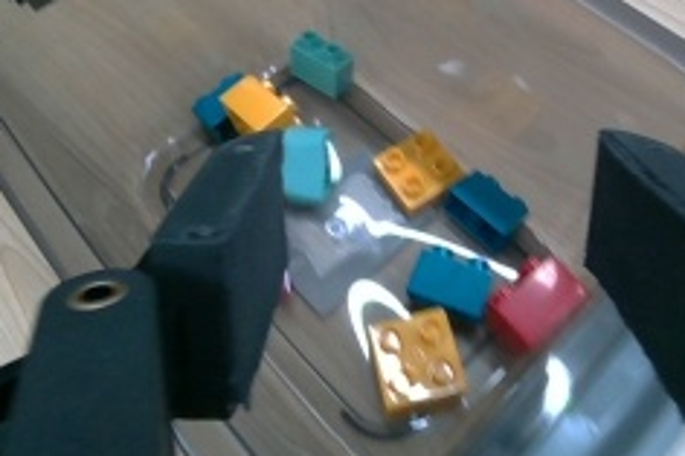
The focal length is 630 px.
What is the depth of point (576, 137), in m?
0.234
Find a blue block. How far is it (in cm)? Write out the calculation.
Position in the image: (486, 210)
Endpoints: (457, 183), (511, 231)
Size in the image = sqrt((511 - 457)**2 + (231 - 183)**2) = 72 px
True size ~ 3.2 cm
Distance from the camera = focal length * true size / size in the image = 630 * 3.2 / 72 = 28.0 cm
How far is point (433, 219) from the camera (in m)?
0.292
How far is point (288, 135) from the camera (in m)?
0.302
